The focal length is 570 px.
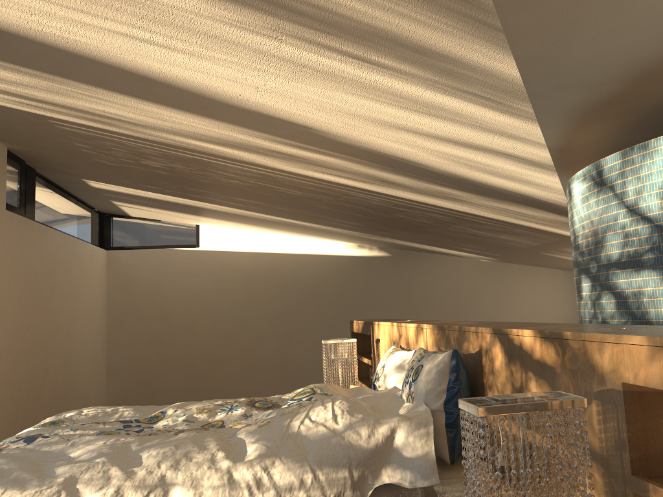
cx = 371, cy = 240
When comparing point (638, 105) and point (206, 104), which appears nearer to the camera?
point (638, 105)

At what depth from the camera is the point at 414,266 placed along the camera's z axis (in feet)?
25.7

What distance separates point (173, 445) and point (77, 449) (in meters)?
0.42

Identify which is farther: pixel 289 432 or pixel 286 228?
pixel 286 228

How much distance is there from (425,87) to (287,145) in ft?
4.43

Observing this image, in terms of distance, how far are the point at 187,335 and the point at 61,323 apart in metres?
1.84

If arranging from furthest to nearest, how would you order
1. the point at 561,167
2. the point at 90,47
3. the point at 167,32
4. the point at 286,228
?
the point at 286,228 > the point at 561,167 > the point at 90,47 > the point at 167,32

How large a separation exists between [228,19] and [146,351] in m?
5.84

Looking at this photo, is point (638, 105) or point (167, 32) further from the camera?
point (638, 105)

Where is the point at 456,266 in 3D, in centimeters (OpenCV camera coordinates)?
(117, 37, 793)

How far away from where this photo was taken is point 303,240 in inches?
299

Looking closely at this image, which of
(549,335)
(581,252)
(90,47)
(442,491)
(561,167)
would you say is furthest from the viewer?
(561,167)

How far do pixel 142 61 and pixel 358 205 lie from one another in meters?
2.83

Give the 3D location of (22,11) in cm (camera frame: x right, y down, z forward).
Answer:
(-140, -91, 229)

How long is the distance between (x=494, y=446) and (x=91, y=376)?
634 centimetres

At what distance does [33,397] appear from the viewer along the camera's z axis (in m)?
4.84

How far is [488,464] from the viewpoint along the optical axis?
1.14 m

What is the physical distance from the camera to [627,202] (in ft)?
8.52

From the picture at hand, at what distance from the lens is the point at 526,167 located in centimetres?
362

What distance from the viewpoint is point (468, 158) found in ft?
11.7

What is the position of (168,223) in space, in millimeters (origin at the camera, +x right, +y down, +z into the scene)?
(-2628, -212, 7412)

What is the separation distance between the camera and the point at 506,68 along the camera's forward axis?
92.2 inches

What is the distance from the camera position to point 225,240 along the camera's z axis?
24.4 feet
